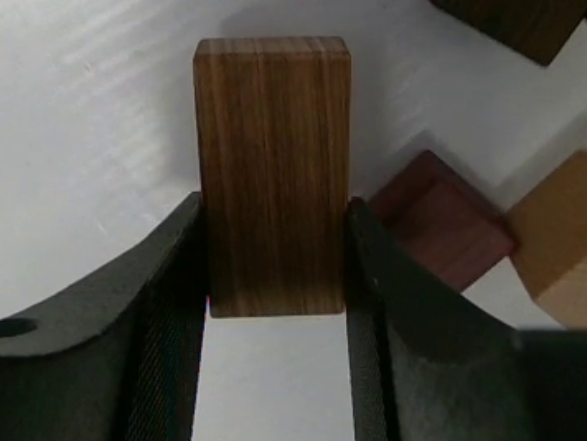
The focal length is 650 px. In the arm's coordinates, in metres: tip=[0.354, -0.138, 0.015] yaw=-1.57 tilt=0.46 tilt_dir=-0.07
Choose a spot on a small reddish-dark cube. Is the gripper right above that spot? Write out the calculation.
Small reddish-dark cube: pixel (447, 222)
Going straight down, the gripper lands at: (278, 206)
Gap right in the image ≈ 0.039 m
Gap up in the image ≈ -0.003 m
Image right, in the arm's axes = (cos(yaw), sin(yaw)) = (cos(-1.57), sin(-1.57)) = (0.001, -1.000)
Image up, in the arm's axes = (-sin(yaw), cos(yaw)) = (1.000, 0.001)
Move = gap right × image right + gap up × image up = 0.039 × (0.001, -1.000) + (-0.003) × (1.000, 0.001) = (-0.003, -0.039) m
Goal = tip + move = (0.354, -0.138) + (-0.003, -0.039) = (0.351, -0.177) m
Length of the move = √((-0.003)² + (-0.039)²) = 0.039 m
Lined up (within 0.02 m)? 0.039 ≥ 0.02, so no
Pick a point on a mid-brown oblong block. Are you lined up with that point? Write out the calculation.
Mid-brown oblong block: pixel (271, 172)
Going straight down, the gripper lands at: (278, 206)
Gap right in the image ≈ -0.001 m
Gap up in the image ≈ 0.016 m
Image right, in the arm's axes = (cos(yaw), sin(yaw)) = (cos(-1.57), sin(-1.57)) = (0.001, -1.000)
Image up, in the arm's axes = (-sin(yaw), cos(yaw)) = (1.000, 0.001)
Move = gap right × image right + gap up × image up = -0.001 × (0.001, -1.000) + 0.016 × (1.000, 0.001) = (0.016, 0.001) m
Goal = tip + move = (0.354, -0.138) + (0.016, 0.001) = (0.370, -0.137) m
Length of the move = √(0.016² + 0.001²) = 0.016 m
Lined up (within 0.02 m)? 0.016 < 0.02, so yes
